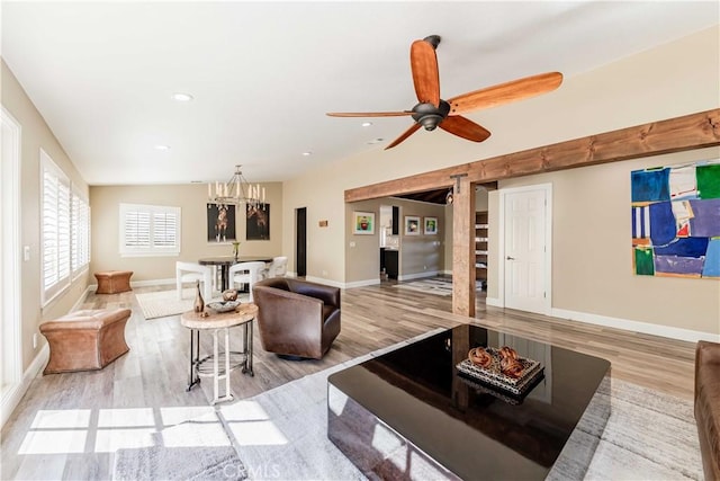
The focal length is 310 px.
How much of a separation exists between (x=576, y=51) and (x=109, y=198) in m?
9.17

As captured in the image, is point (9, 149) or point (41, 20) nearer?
point (41, 20)

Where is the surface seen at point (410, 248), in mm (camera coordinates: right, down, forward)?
(1437, 226, 8844)

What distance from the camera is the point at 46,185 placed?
11.6 feet

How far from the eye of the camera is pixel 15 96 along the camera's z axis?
2.59 m

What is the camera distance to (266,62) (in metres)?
2.74

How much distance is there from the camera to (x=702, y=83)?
2.74m

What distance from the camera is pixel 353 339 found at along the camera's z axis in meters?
3.73

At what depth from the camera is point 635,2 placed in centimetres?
231

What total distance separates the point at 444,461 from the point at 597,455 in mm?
1219

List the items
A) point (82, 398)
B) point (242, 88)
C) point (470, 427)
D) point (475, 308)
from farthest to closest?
point (475, 308)
point (242, 88)
point (82, 398)
point (470, 427)

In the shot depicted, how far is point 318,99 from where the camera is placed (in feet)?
11.6

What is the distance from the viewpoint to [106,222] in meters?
7.27

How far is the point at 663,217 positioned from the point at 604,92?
5.84ft

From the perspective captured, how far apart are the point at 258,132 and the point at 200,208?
4790mm

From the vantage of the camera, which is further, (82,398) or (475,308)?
(475,308)

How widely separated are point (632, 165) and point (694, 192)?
691 mm

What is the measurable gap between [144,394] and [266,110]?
3158 millimetres

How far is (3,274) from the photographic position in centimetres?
240

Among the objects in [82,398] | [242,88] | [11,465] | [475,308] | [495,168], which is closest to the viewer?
[11,465]

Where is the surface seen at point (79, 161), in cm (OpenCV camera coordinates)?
(-473, -133, 519)

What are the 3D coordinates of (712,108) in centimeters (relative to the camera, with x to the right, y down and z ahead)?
(308, -115, 269)

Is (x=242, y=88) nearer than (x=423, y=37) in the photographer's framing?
No
